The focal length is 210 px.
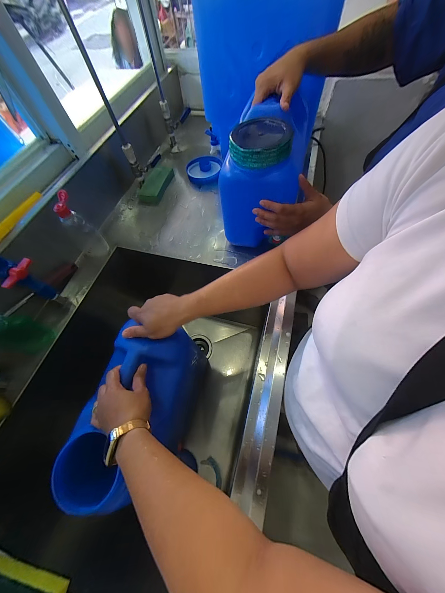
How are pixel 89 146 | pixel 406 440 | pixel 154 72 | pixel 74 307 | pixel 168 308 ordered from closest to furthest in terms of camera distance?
pixel 406 440, pixel 168 308, pixel 74 307, pixel 89 146, pixel 154 72

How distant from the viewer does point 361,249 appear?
223 mm

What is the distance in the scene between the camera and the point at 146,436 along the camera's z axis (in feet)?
0.938

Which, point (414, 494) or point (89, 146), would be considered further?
point (89, 146)

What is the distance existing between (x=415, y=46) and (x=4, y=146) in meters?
1.007

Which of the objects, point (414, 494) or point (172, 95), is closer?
point (414, 494)

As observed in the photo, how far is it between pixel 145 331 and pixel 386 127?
1111mm

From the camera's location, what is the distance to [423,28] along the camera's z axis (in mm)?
372

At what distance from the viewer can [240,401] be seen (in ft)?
2.408

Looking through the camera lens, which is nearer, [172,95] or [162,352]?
[162,352]

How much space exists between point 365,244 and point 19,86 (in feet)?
2.490

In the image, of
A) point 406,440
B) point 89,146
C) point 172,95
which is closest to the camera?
point 406,440

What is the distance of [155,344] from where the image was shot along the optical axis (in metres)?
0.407

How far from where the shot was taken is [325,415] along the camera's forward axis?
0.256m

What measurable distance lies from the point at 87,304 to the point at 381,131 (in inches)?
51.51

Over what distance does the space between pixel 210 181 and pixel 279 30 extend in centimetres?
36.6

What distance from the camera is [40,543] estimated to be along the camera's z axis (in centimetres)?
42.2

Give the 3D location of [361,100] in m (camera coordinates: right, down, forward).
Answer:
(0.497, -0.700, 0.747)

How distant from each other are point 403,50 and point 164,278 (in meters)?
0.891

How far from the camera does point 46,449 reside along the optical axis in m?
0.585

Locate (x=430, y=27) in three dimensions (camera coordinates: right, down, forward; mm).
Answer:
(362, -470, 365)

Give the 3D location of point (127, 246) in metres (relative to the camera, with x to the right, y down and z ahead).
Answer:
(-0.269, -0.143, 0.595)

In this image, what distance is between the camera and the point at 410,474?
13.1cm
